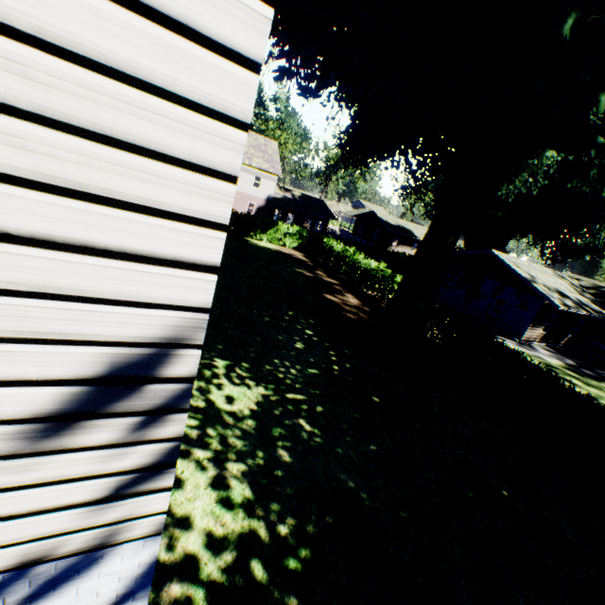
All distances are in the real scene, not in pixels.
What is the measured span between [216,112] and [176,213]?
34cm

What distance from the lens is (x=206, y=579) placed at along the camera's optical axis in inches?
171

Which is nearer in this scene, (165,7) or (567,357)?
(165,7)

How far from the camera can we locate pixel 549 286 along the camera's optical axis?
78.2ft

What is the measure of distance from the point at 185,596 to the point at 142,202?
17.9 feet

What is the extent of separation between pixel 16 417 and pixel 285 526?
18.5 feet

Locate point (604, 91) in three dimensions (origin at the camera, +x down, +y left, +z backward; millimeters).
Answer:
(-3214, -4594, -4602)

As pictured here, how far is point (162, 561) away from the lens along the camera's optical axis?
14.4 ft

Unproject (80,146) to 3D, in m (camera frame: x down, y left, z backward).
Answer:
(-0.43, 0.62, -0.84)

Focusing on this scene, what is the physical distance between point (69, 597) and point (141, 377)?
1.38 metres

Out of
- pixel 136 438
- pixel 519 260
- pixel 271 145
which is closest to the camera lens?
pixel 136 438

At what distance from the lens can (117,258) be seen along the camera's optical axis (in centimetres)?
99

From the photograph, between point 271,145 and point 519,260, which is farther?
point 271,145

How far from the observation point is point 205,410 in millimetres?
7328

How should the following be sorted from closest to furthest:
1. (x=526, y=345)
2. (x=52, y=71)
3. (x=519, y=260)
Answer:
1. (x=52, y=71)
2. (x=526, y=345)
3. (x=519, y=260)

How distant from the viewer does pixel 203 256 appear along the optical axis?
1.11 metres

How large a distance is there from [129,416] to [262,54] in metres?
1.40

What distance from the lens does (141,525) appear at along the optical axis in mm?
1540

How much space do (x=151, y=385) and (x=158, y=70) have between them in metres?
1.08

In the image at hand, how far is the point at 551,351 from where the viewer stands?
2380 centimetres

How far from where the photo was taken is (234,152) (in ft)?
3.30

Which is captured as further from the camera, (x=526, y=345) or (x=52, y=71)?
(x=526, y=345)

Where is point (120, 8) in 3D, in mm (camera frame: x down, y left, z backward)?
(-742, 459, -762)
